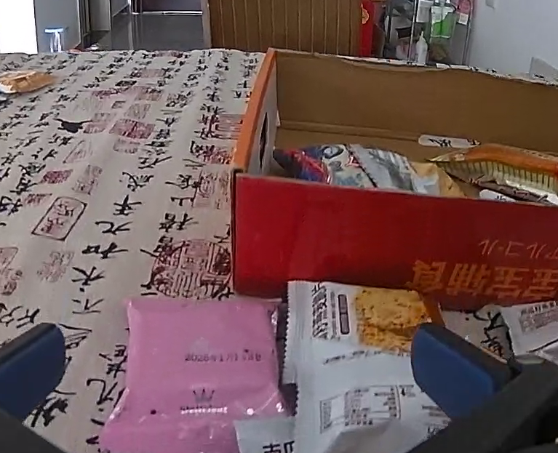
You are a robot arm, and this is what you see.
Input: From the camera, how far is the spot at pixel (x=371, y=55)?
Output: 192.5 centimeters
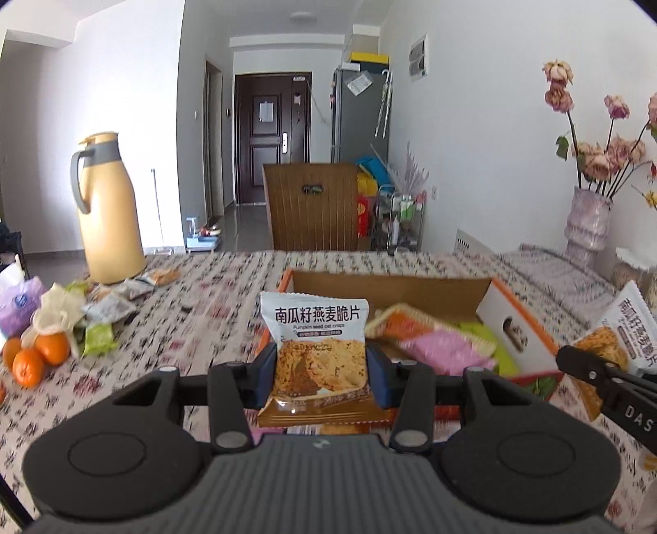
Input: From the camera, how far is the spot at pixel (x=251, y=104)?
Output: 398.7 centimeters
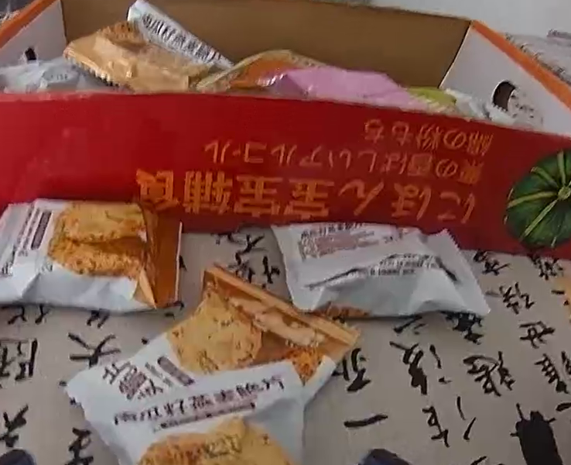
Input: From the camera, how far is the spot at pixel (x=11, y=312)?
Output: 20.1 centimeters
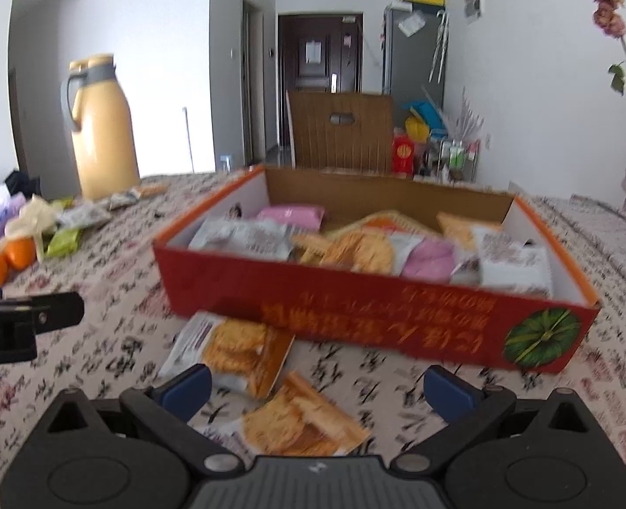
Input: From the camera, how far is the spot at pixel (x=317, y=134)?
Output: 109.4 centimeters
